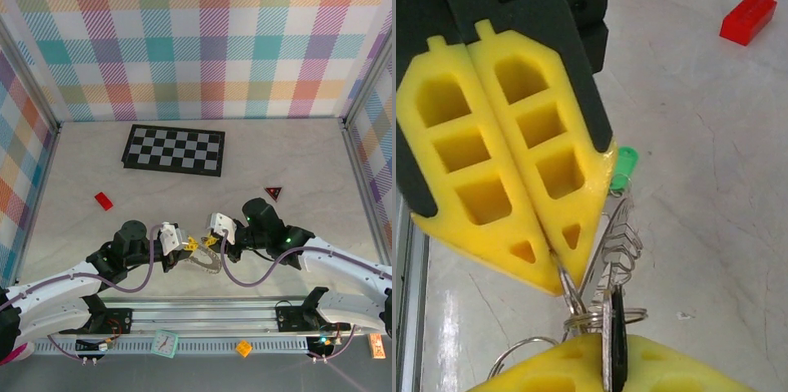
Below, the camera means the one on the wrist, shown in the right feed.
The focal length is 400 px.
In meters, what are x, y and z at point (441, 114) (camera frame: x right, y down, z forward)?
(-0.035, -0.019, 0.094)

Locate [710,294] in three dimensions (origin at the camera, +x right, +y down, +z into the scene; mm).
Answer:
(77, 64, 253)

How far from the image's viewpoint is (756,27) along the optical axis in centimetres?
40.1

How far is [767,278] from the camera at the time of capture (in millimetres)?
258

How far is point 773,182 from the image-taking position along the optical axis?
0.996 feet

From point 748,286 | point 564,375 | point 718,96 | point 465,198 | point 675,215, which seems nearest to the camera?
point 564,375

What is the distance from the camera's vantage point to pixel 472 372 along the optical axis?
231 mm

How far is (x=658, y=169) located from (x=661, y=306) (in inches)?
4.43

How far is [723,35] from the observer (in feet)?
1.350

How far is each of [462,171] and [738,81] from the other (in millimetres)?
345

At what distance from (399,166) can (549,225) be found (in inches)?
1.38

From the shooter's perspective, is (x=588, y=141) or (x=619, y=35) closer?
(x=588, y=141)

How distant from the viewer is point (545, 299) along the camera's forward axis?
0.256 meters

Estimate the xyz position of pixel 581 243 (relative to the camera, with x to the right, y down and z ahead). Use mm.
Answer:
(-3, 11, 95)

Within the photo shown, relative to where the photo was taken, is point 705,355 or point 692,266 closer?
point 705,355

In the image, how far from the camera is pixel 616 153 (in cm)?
9.9

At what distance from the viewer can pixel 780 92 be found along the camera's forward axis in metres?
0.362

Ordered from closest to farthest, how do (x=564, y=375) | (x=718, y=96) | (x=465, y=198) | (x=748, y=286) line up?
1. (x=564, y=375)
2. (x=465, y=198)
3. (x=748, y=286)
4. (x=718, y=96)

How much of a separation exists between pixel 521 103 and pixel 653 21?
0.390 m

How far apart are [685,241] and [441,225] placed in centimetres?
21.5

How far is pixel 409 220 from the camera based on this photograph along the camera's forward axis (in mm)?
297

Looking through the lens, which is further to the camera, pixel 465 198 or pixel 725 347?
pixel 725 347
